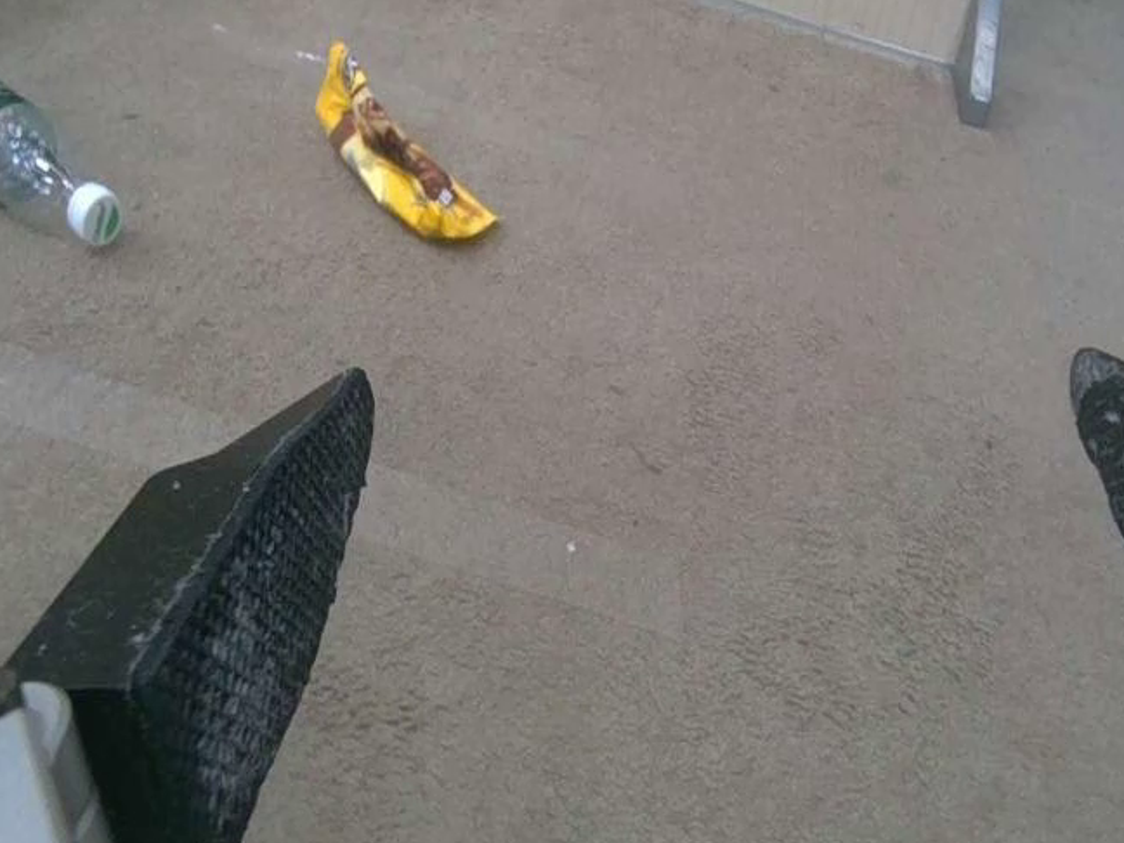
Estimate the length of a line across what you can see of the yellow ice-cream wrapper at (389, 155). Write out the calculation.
True size: about 19.1 cm
Edges: (324, 82), (462, 238)
Apparent size = sqrt((462 - 324)^2 + (238 - 82)^2) = 208 px
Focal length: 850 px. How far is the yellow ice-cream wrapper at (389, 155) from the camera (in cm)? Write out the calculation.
Distance = focal length * true size / apparent size = 850 * 19.1 / 208 = 78.1 cm
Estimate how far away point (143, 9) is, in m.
0.881
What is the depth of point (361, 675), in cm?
44.7
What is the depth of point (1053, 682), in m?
0.525
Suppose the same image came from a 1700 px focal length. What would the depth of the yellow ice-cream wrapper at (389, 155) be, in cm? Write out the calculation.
Distance = focal length * true size / apparent size = 1700 * 19.1 / 208 = 156.1 cm
